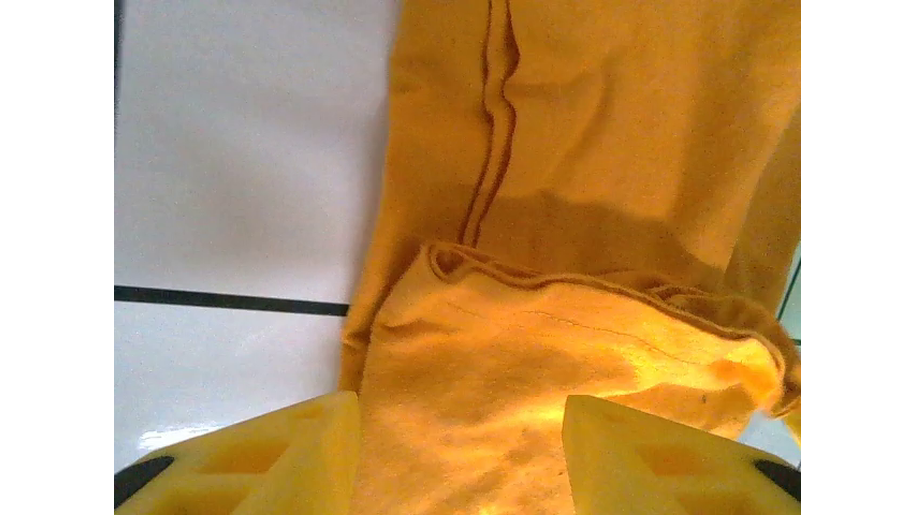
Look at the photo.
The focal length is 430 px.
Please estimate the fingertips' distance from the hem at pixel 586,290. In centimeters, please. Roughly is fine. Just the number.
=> 5
